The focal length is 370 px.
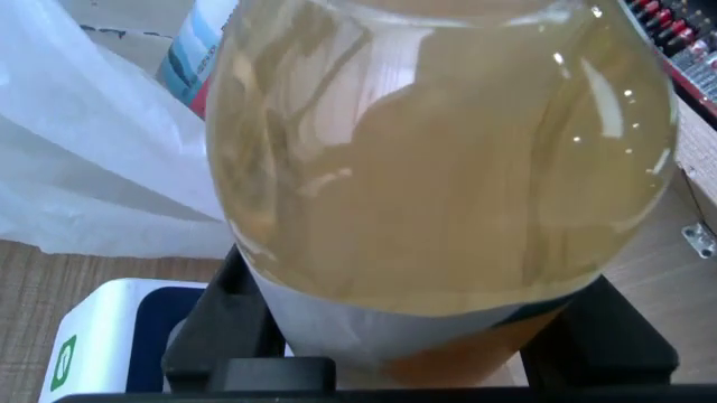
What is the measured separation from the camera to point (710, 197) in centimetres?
23.2

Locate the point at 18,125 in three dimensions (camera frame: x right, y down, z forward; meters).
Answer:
(-0.141, -0.030, 0.150)

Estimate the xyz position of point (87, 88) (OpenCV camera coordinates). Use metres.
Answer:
(-0.101, -0.041, 0.136)

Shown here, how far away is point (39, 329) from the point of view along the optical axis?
0.16 m

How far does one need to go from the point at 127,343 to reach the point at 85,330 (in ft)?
0.07

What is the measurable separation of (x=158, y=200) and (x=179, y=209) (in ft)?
0.04

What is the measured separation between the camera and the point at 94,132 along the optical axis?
14.7cm

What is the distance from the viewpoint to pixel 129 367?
0.416 feet

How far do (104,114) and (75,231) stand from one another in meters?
0.05

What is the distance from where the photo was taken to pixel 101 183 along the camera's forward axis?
0.519 ft

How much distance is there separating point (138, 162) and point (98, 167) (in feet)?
0.06

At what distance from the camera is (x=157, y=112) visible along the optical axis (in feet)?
0.45

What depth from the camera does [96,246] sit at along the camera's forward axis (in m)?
0.16

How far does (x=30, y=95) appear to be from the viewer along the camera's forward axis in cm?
14.2

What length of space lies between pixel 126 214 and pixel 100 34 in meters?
0.15

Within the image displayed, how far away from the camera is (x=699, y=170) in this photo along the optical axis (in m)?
0.23

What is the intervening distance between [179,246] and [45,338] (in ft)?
0.22

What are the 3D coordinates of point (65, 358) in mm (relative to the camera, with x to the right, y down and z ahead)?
(-115, 64, 142)
